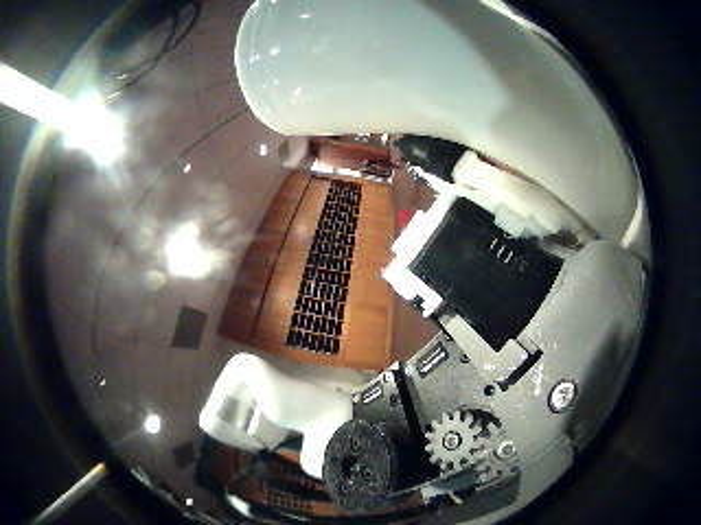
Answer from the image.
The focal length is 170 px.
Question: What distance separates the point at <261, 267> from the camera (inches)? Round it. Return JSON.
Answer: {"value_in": 112}

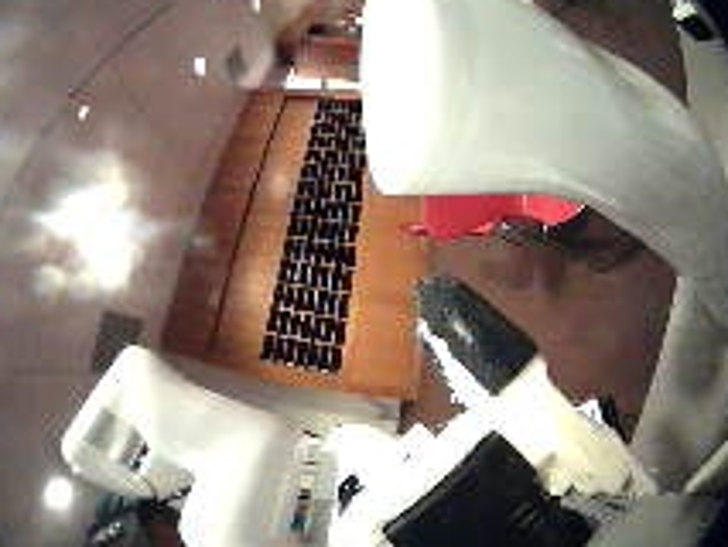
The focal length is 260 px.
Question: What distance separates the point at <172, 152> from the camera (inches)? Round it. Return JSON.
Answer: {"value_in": 85}

